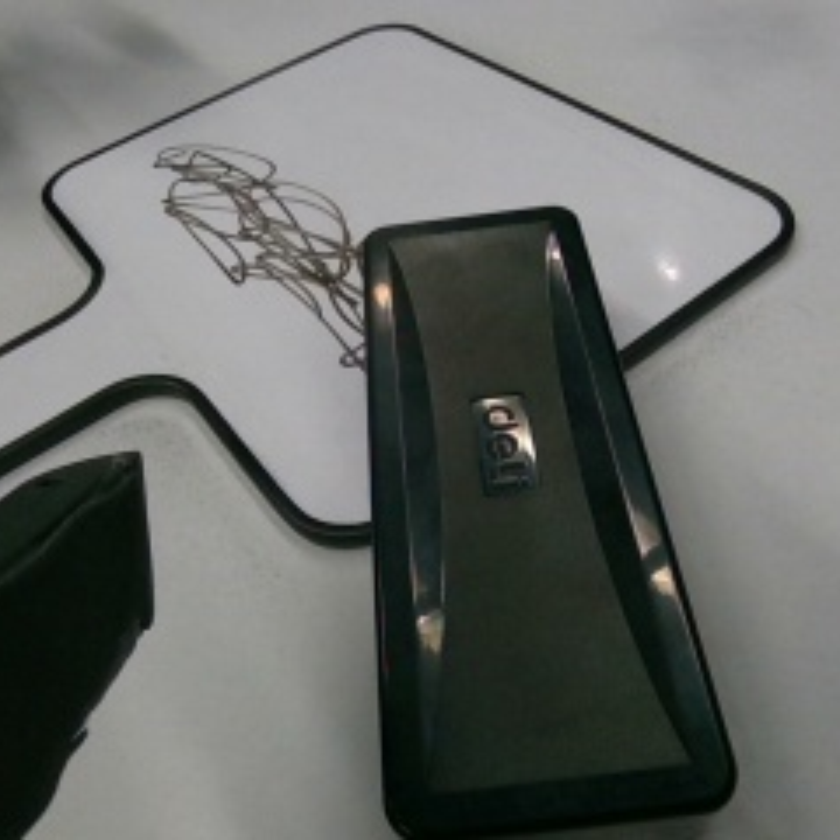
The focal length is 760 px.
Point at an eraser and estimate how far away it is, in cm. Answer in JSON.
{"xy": [519, 509], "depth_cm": 12.8}
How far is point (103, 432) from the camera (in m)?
0.19
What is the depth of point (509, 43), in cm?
30.1
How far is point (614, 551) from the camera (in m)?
0.12
